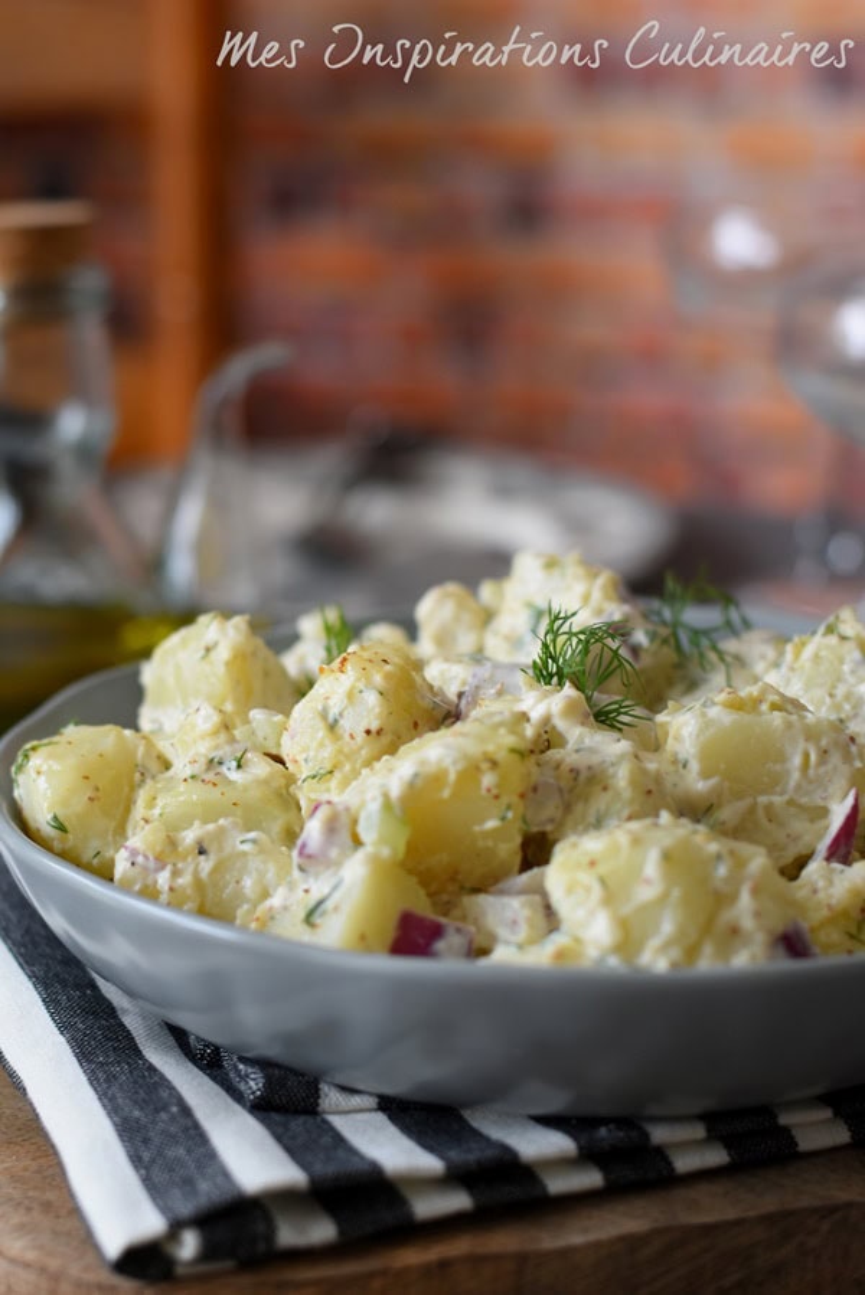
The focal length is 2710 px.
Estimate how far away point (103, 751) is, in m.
0.502
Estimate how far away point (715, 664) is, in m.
0.547
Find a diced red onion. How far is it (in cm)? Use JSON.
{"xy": [431, 937], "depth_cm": 44.5}
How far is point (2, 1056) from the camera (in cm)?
49.5
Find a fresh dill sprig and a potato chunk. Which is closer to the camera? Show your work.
Fresh dill sprig: pixel (587, 664), depth ~ 51.3 cm
Potato chunk: pixel (668, 895), depth ~ 43.3 cm
Depths: 43.3 < 51.3
Closer: potato chunk
